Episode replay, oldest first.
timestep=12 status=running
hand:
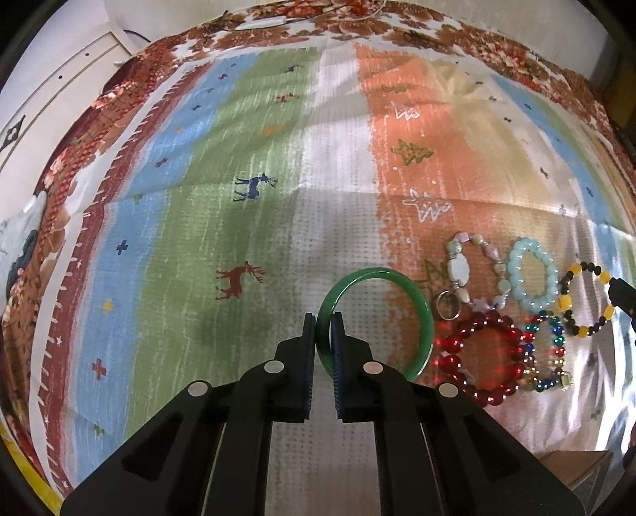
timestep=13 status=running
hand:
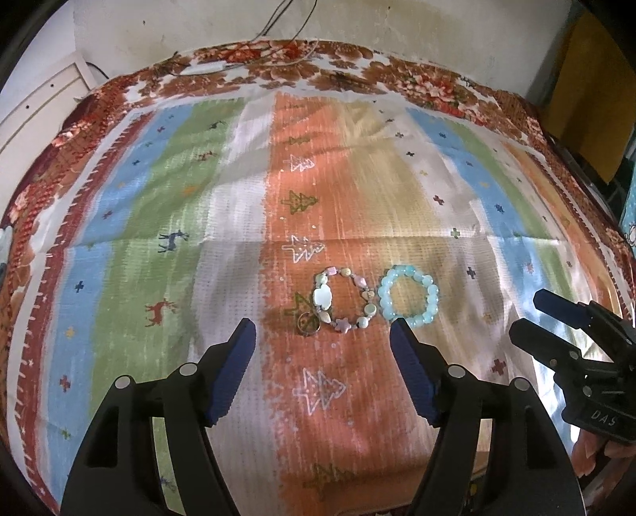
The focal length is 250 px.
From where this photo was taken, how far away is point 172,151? Around 30.9 centimetres.
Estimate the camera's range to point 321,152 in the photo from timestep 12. It's about 20.3 centimetres away.
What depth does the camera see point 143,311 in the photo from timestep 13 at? 18.0 centimetres or so.
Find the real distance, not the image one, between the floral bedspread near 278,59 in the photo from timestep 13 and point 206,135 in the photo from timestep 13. Straight line: 45.8 centimetres.
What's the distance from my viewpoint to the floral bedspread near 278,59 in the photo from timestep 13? Looks like 54.1 centimetres.
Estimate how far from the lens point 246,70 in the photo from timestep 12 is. Point 246,70 in the photo from timestep 12 sits about 30.2 centimetres away.
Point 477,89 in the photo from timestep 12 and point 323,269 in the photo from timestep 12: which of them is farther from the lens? Point 477,89 in the photo from timestep 12, it's more distant.
